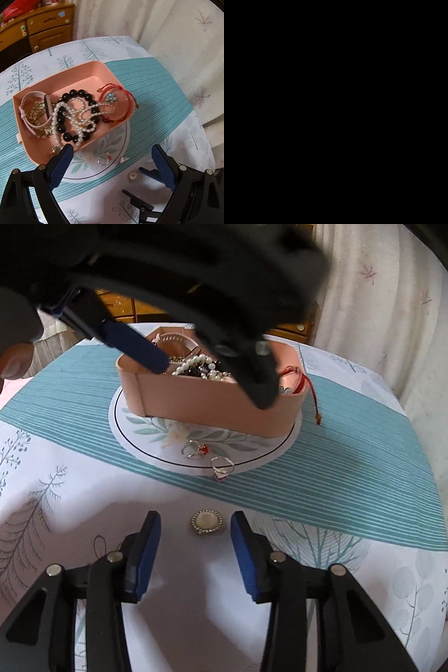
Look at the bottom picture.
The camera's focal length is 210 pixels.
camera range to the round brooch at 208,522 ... 13.2 centimetres
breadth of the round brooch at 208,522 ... 2.0 centimetres
